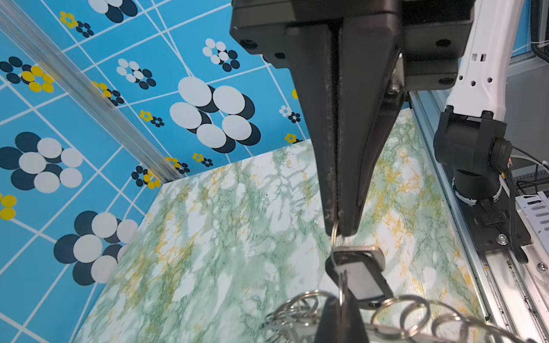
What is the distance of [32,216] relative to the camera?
66.6 cm

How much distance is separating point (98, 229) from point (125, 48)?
1.272ft

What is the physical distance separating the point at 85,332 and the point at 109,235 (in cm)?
20.1

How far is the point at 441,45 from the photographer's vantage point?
0.110 m

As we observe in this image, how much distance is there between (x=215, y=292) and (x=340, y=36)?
0.517 metres

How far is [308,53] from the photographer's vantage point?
107 mm

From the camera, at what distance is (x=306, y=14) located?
0.343 feet

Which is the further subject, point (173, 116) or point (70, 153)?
point (173, 116)

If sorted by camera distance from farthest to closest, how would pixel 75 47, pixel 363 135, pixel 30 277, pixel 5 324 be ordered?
pixel 75 47, pixel 30 277, pixel 5 324, pixel 363 135

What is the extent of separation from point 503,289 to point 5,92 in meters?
0.898

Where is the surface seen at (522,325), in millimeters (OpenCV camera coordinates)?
(280, 166, 279)

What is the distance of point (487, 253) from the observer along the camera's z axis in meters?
0.338

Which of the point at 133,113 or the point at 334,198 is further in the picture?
the point at 133,113

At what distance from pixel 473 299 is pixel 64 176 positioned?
0.803m

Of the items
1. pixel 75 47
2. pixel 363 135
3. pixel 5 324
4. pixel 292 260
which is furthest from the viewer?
pixel 75 47

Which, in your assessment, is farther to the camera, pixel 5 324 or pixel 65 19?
pixel 65 19

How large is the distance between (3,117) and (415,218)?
77.0cm

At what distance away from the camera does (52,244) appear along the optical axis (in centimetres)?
68.3

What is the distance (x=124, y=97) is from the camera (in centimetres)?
78.7

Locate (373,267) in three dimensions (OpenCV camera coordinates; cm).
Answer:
(4.5, 4.0, 12.4)

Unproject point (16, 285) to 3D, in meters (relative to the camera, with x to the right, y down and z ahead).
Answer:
(-0.431, 0.181, 0.628)

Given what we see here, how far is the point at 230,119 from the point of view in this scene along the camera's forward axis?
785mm

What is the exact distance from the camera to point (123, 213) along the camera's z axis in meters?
0.820
